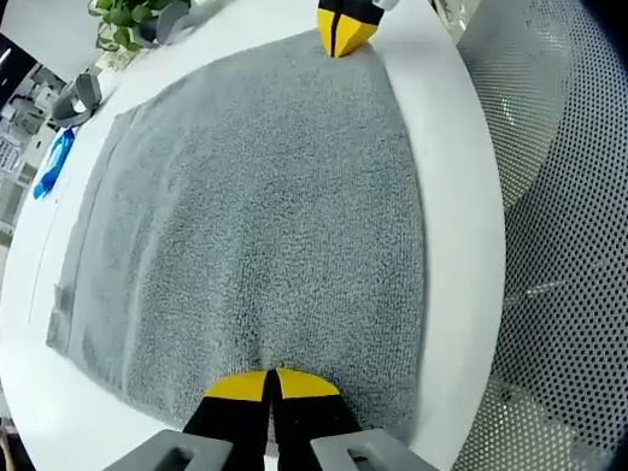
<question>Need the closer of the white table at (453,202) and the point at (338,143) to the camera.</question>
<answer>white table at (453,202)</answer>
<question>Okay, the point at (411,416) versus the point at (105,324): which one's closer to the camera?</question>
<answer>point at (411,416)</answer>
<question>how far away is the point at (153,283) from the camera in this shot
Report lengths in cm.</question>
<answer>14.7</answer>
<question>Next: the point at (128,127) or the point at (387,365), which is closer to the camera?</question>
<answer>point at (387,365)</answer>
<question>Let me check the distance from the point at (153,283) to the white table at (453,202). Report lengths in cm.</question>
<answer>19.5</answer>
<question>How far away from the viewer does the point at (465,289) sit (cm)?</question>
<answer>11.0</answer>
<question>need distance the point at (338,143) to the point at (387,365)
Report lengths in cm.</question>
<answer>12.6</answer>
